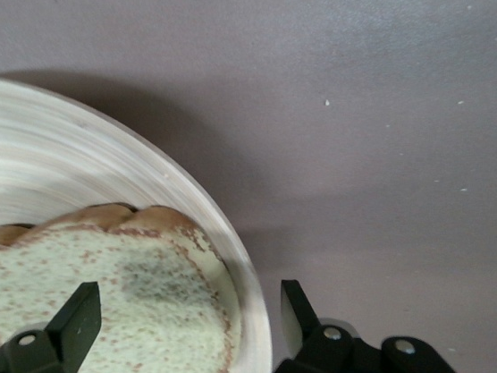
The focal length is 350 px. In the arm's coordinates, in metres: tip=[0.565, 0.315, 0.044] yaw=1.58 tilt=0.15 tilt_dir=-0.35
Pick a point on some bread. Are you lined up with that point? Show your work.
Bread: pixel (170, 305)
Where the gripper would land: (191, 281)
Error right in the image ≈ -0.012 m
Error up in the image ≈ -0.016 m
Image right, in the arm's axes = (cos(yaw), sin(yaw)) = (cos(1.58), sin(1.58)) = (-0.009, 1.000)
Image up, in the arm's axes = (-sin(yaw), cos(yaw)) = (-1.000, -0.009)
Move = error right · image right + error up · image up = -0.012 · (-0.009, 1.000) + (-0.016) · (-1.000, -0.009) = (0.016, -0.012) m
New position = tip + move = (0.565, 0.315) + (0.016, -0.012) = (0.581, 0.303) m
Distance to move = √(0.016² + (-0.012)²) = 0.02000 m
Lined up (within 0.02 m)? 0.02000 ≥ 0.02, so no
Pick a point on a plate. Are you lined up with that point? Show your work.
Plate: pixel (17, 153)
Where the gripper would land: (191, 281)
Error right in the image ≈ -0.087 m
Error up in the image ≈ 0.062 m
Image right, in the arm's axes = (cos(yaw), sin(yaw)) = (cos(1.58), sin(1.58)) = (-0.009, 1.000)
Image up, in the arm's axes = (-sin(yaw), cos(yaw)) = (-1.000, -0.009)
Move = error right · image right + error up · image up = -0.087 · (-0.009, 1.000) + 0.062 · (-1.000, -0.009) = (-0.061, -0.088) m
New position = tip + move = (0.565, 0.315) + (-0.061, -0.088) = (0.504, 0.227) m
Distance to move = √((-0.061)² + (-0.088)²) = 0.107 m
Lined up (within 0.02 m)? 0.107 ≥ 0.02, so no
